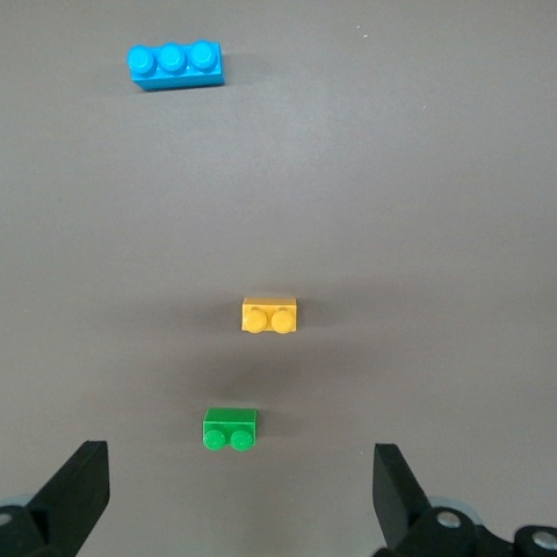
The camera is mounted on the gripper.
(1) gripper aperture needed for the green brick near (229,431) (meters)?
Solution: approximately 0.062 m
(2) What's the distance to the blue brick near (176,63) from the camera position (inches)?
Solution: approximately 17.8 in
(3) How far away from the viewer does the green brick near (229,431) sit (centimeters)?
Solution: approximately 53.4 cm
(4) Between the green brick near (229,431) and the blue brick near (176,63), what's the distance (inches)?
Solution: approximately 16.1 in
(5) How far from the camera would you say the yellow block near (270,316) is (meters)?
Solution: approximately 0.509 m
